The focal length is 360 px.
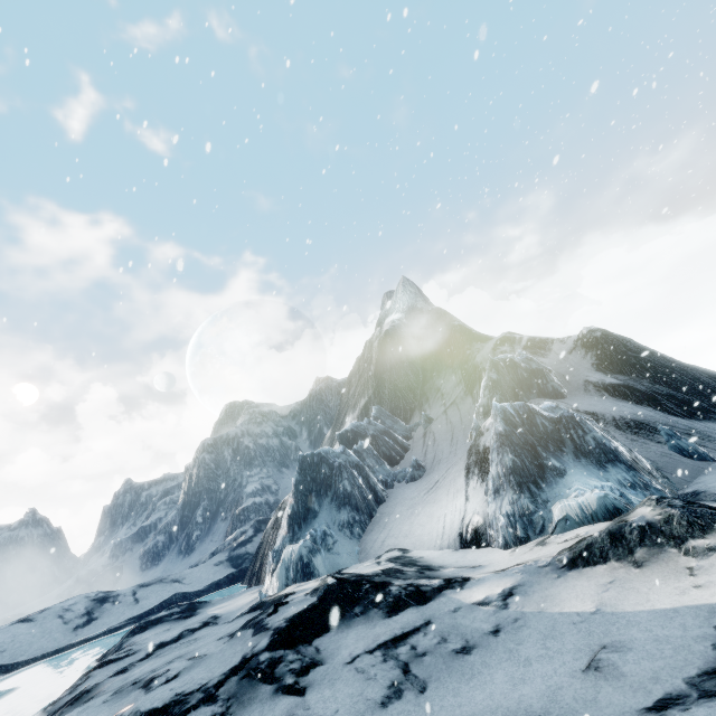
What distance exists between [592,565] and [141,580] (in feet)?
212

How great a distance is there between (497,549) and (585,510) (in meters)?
3.84

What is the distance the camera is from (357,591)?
1055cm

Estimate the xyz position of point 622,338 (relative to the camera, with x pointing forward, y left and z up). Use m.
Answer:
(27.41, -20.25, 1.50)

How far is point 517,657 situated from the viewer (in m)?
6.34

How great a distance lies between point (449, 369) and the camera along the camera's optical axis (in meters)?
40.2

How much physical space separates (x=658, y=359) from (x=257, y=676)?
98.4 ft

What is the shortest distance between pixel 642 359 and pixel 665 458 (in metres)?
10.7

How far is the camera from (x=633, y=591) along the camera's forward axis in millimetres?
6938

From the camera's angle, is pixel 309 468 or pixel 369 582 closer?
pixel 369 582

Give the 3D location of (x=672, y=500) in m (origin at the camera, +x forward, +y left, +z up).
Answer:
(8.99, -7.91, -3.58)

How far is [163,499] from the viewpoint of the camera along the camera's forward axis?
2950 inches

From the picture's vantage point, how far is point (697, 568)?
6.70m

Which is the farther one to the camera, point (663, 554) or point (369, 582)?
point (369, 582)

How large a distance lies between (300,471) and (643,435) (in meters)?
20.9

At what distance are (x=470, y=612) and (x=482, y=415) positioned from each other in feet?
59.8

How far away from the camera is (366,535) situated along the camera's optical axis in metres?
20.5

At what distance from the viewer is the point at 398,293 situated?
58.7m

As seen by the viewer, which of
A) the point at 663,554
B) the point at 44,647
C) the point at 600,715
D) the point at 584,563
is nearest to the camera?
the point at 600,715

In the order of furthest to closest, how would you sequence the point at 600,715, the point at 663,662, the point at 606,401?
the point at 606,401 > the point at 663,662 > the point at 600,715

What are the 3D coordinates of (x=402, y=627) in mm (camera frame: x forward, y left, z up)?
(8367, -1033, -6288)

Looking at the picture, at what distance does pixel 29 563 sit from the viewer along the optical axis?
6944 centimetres
